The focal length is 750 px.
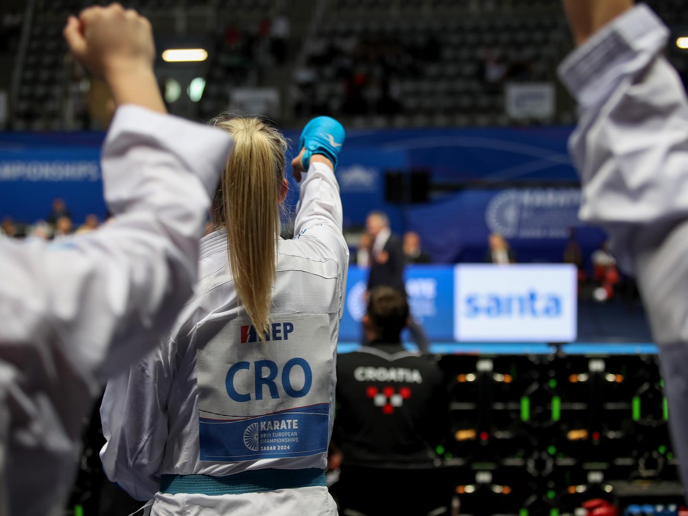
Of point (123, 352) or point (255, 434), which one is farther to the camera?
point (255, 434)

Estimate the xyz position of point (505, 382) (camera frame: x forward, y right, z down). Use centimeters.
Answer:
(483, 104, 80)

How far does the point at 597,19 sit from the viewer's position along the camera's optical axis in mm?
991

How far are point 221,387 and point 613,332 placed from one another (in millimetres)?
13002

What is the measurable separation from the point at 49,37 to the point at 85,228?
36.8 feet

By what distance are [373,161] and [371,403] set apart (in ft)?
40.7

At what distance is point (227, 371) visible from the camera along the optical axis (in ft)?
5.93

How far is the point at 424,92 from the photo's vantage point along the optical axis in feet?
64.0

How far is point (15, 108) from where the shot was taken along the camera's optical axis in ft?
65.5

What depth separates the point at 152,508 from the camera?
1811 mm

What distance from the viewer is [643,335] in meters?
13.4

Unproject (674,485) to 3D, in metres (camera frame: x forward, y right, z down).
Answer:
(4.55, 2.00, 1.38)

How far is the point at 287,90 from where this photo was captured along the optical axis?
64.8 feet

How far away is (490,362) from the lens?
15.8 feet

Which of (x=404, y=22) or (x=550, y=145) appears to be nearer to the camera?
(x=550, y=145)

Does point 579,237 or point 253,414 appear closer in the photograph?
point 253,414

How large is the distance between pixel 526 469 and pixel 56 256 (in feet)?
14.3

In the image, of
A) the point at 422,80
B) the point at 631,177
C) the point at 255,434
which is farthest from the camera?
the point at 422,80

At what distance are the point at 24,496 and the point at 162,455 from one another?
3.22 feet

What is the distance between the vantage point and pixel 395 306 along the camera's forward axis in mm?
4250

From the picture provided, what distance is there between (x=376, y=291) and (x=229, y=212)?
8.27 feet

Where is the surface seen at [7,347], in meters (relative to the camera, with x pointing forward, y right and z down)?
(0.83, -0.37, 0.10)

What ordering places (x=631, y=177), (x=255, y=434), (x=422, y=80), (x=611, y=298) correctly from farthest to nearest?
1. (x=422, y=80)
2. (x=611, y=298)
3. (x=255, y=434)
4. (x=631, y=177)
